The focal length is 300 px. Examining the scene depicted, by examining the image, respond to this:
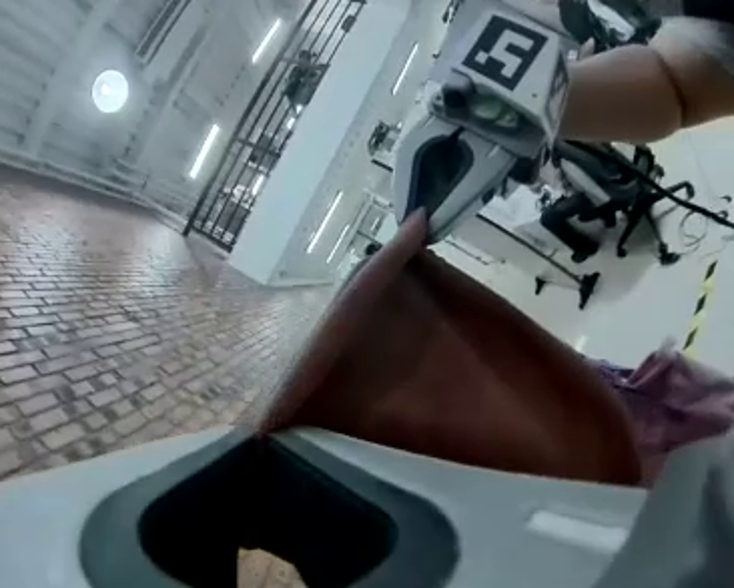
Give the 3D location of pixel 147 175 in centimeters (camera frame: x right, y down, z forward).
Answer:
(-354.3, -204.8, 392.9)

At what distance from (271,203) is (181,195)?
102.79 inches

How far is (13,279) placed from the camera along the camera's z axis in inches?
26.26

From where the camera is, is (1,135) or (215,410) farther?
(1,135)

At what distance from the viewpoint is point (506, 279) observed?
3.67 meters

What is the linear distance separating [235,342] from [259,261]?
2.19 meters

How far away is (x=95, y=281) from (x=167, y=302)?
1.460 feet

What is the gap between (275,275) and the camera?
3.83m

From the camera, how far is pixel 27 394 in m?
0.43

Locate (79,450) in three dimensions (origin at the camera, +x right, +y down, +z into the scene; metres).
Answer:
(-0.639, 0.395, 0.453)

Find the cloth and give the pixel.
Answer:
(482, 380)

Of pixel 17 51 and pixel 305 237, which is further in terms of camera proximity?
pixel 305 237

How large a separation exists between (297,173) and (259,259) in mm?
1196

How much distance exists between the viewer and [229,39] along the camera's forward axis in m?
4.04

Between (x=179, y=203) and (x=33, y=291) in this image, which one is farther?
(x=179, y=203)

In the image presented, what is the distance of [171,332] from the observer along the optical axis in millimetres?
1244

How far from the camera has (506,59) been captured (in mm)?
203

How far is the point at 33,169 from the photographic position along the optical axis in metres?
1.89
